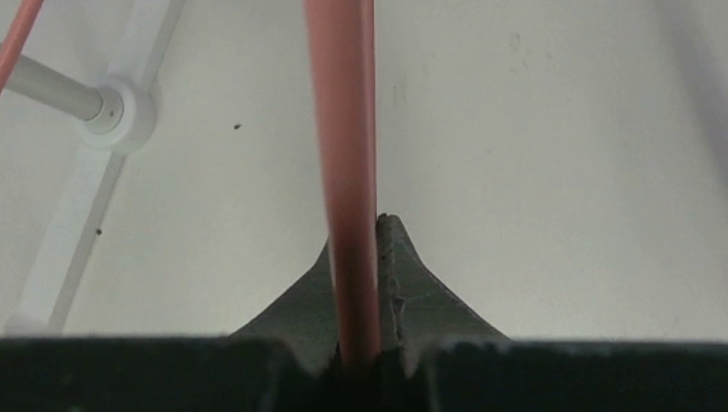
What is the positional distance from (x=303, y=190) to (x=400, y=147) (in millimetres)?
78

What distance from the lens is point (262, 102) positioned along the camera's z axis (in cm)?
46.9

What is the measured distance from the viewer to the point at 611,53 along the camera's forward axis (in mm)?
429

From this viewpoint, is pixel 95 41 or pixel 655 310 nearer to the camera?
pixel 655 310

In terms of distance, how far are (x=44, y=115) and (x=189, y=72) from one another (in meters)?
0.128

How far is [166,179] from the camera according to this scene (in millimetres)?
478

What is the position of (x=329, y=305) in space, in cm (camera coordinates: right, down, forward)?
(-0.5, 1.4, 9.0)

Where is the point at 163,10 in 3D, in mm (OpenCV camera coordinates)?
(-157, -154, 473)

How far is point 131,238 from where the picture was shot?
478mm

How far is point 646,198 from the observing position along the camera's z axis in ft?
1.370

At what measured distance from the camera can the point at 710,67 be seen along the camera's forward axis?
0.417 meters

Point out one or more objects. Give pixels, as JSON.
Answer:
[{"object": "thin pink hanger", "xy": [339, 27]}]

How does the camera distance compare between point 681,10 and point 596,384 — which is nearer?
point 596,384

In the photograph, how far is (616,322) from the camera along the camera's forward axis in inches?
16.33

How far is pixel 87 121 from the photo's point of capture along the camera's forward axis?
447 millimetres

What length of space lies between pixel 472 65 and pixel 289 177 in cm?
15.9

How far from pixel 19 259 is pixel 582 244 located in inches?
16.95

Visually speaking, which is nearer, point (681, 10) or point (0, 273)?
point (681, 10)
